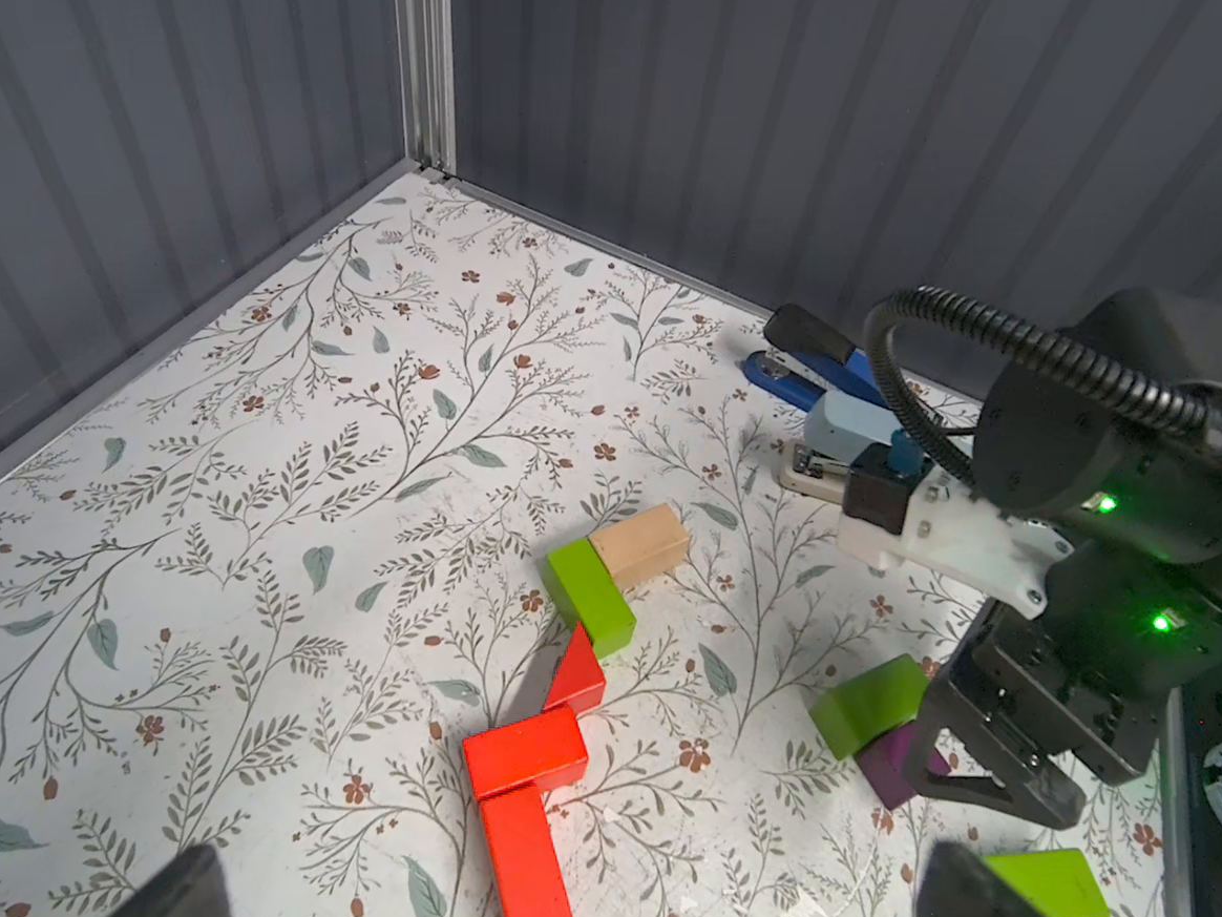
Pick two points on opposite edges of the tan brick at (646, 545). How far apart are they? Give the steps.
Physical span ≈ 5.7 cm
Edge pixels: (604, 565), (684, 528)
Apparent span = √((684 - 604)² + (565 - 528)²) = 88 px
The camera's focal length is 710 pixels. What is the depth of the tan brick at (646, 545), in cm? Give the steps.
Distance = focal length · physical span / apparent span = 710 · 5.7 / 88 = 46.0 cm
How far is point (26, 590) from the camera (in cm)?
40.8
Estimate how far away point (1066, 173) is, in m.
0.515
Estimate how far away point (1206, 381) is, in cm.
18.0
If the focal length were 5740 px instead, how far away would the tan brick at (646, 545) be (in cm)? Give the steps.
Distance = focal length · physical span / apparent span = 5740 · 5.7 / 88 = 371.8 cm
